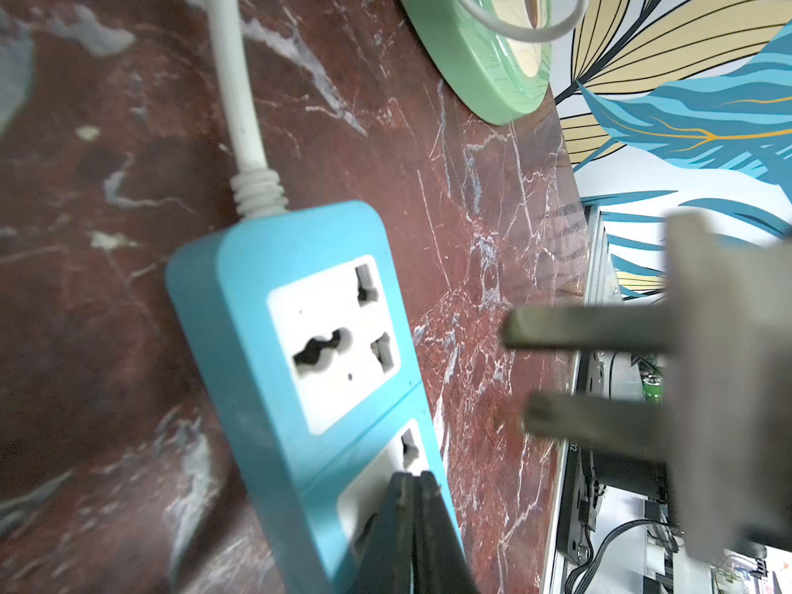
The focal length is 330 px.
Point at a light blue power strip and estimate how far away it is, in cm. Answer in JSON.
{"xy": [227, 271], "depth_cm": 6.5}
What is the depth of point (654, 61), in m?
0.351
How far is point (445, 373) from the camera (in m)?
0.174
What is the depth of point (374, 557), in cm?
6.4
